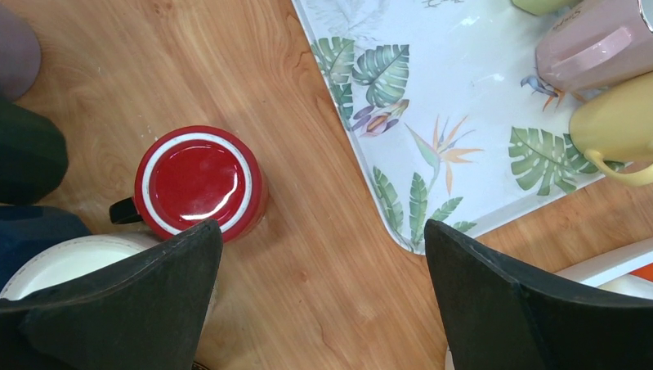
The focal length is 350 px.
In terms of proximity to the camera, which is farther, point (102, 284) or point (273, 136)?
point (273, 136)

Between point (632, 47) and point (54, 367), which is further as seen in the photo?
point (632, 47)

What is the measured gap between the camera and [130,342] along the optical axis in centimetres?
7.8

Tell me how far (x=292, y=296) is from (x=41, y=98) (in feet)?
0.904

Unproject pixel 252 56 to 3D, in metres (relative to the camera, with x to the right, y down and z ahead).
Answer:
(-0.069, -0.120, 0.328)

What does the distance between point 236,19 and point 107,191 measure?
0.637 feet

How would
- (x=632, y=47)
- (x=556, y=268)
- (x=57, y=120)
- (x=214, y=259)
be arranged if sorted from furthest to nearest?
(x=556, y=268), (x=57, y=120), (x=632, y=47), (x=214, y=259)

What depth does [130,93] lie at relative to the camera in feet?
1.010

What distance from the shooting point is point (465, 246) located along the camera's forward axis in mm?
106

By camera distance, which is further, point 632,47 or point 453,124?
point 453,124

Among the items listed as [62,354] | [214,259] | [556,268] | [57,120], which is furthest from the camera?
[556,268]

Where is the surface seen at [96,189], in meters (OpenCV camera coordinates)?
(-0.196, 0.004, 0.297)

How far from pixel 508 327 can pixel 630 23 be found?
297 mm

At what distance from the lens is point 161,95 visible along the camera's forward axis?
31.2 cm

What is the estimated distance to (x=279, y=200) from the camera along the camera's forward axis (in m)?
0.319

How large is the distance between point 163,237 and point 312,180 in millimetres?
143

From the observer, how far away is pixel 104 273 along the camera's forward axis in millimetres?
87

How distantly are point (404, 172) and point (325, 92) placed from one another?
0.348 feet

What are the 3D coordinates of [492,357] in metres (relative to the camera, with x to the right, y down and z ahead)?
(0.042, 0.043, 0.088)

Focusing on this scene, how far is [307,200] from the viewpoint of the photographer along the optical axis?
12.72 inches

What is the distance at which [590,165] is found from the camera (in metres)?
0.363

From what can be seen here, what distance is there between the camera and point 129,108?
30.7 centimetres

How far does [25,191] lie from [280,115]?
0.212m
